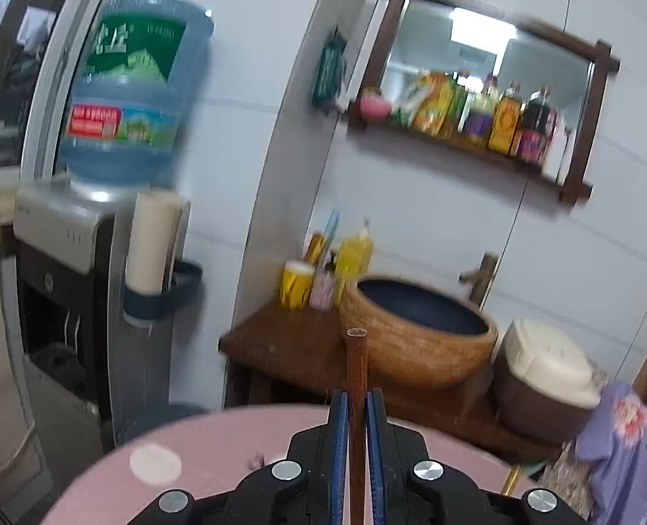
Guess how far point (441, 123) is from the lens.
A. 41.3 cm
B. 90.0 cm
B.
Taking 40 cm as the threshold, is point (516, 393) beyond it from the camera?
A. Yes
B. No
A.
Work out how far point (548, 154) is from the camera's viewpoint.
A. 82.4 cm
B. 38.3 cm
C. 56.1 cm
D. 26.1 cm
A.
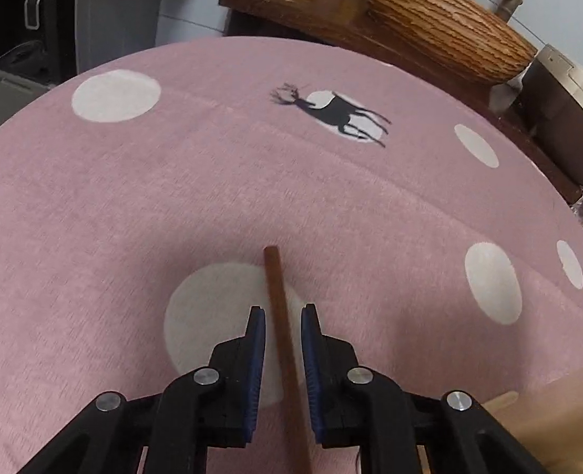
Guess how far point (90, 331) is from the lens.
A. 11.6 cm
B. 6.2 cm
A.
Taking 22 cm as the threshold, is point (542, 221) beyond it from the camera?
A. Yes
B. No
A.
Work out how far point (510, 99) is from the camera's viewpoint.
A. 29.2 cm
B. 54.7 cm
B.
